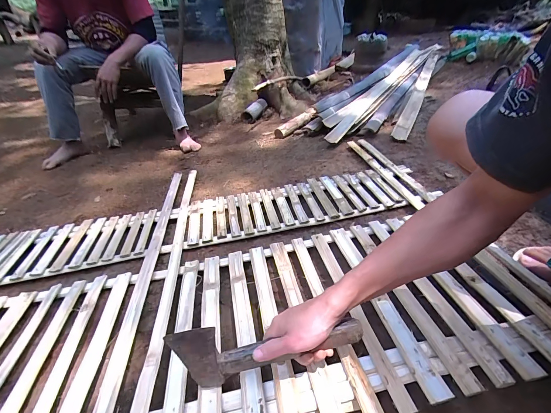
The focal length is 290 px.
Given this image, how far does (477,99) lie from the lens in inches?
17.88

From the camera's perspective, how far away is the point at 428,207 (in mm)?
393

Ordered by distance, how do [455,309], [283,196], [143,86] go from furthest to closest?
[143,86]
[283,196]
[455,309]

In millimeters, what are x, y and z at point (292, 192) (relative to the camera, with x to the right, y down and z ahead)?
(53, -42, 888)

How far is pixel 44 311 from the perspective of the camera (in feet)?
1.95

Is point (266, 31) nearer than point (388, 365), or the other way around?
point (388, 365)

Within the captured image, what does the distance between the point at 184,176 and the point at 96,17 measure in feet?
2.85

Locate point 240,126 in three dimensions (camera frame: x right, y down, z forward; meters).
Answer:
(-0.208, -0.475, 1.726)

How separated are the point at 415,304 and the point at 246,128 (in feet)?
4.59

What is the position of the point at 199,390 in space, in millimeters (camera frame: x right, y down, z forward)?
(-114, 279, 423)

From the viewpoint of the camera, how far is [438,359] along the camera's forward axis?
430 millimetres

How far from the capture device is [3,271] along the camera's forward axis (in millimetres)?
715

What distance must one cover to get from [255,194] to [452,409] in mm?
682

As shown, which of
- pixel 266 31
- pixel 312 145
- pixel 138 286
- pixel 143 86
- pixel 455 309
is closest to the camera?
pixel 455 309

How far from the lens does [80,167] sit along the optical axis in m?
1.34

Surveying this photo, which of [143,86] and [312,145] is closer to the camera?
[312,145]

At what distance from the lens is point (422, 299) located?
52.4cm

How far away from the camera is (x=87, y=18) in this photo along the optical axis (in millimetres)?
1315

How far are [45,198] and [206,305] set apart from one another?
3.108 feet

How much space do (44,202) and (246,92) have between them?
1.25 meters

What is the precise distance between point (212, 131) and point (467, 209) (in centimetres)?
152.2

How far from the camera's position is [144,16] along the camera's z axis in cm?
143.0
